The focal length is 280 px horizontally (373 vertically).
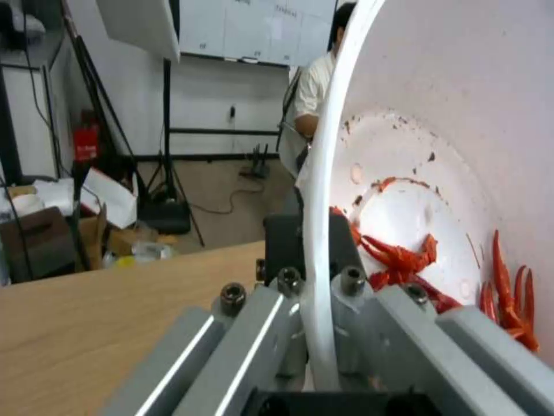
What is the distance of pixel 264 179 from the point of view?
2.97 m

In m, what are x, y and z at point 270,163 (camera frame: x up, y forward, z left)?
(0.413, 3.286, 0.066)

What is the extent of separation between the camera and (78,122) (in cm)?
233.8

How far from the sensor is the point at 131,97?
2.49m

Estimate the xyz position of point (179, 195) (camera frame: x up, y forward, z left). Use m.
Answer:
(0.090, 2.276, 0.781)

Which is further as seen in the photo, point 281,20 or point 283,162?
point 281,20

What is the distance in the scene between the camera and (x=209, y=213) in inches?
90.71

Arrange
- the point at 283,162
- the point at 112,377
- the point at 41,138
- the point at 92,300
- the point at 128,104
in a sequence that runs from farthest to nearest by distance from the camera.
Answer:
the point at 128,104
the point at 283,162
the point at 41,138
the point at 92,300
the point at 112,377

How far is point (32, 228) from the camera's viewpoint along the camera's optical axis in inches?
30.97

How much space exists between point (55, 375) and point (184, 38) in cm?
227.8

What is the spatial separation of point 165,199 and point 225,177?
0.76 m

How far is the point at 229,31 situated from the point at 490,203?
256.9 centimetres

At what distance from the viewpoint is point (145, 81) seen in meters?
2.49

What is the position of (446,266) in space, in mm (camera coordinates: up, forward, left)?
(-33, 217, -133)

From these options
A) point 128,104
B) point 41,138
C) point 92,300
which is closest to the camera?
point 92,300

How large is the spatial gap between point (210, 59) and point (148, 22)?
4.088 feet

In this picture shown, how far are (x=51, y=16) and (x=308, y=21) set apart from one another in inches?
83.40

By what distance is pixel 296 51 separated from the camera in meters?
2.86

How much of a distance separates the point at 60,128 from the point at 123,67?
92.0 cm

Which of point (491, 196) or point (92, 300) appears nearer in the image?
point (491, 196)

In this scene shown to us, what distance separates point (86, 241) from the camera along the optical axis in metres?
1.39

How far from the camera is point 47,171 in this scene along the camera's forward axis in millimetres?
1466

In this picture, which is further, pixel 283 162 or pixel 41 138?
pixel 283 162
